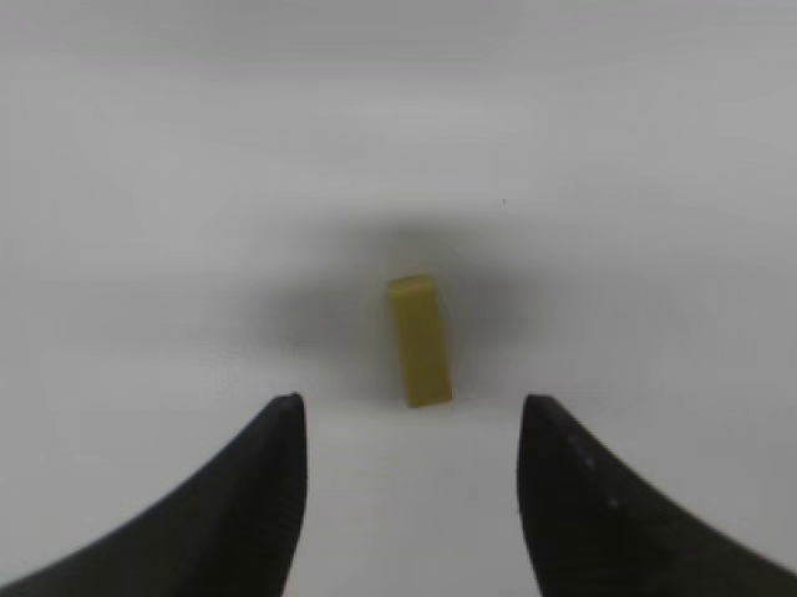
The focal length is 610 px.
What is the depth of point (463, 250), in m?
0.175
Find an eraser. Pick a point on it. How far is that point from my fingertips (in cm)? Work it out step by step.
Where the fingertips would meet: at (412, 458), depth: about 12.0 cm
Eraser: at (420, 340), depth: about 16.3 cm
Forward = object depth - fingertip depth = 16.3 - 12.0 = 4.3 cm
Right of the fingertips: about 0.3 cm
Down from the fingertips: about -1.9 cm
Straight-line distance = sqrt(forward^2 + right^2 + down^2) = sqrt(4.3^2 + 0.3^2 + (-1.9)^2) = 4.7 cm
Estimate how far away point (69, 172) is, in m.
0.171
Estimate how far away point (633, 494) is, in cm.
8.3
